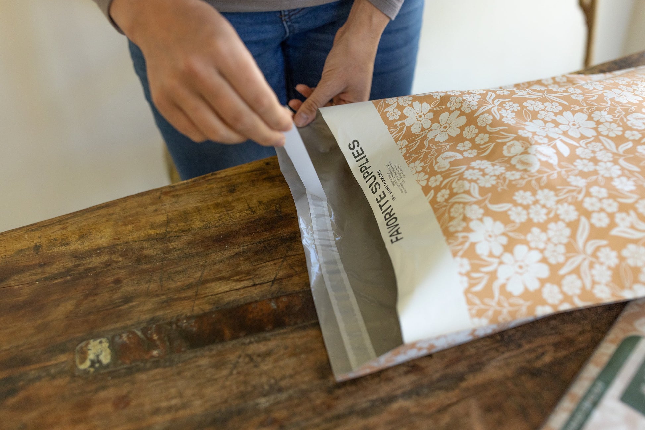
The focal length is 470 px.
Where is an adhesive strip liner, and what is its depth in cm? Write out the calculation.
Position in the image: (353, 247)
Edges: (307, 127), (369, 361)
Size in pixels = √((369 − 307)² + (361 − 127)²) = 242 px
Real size ≈ 21.0 cm
Distance = focal length × real size / size in pixels = 470 × 21.0 / 242 = 40.8 cm
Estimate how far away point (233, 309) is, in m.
0.390
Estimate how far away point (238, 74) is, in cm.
31.4
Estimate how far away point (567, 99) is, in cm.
42.2
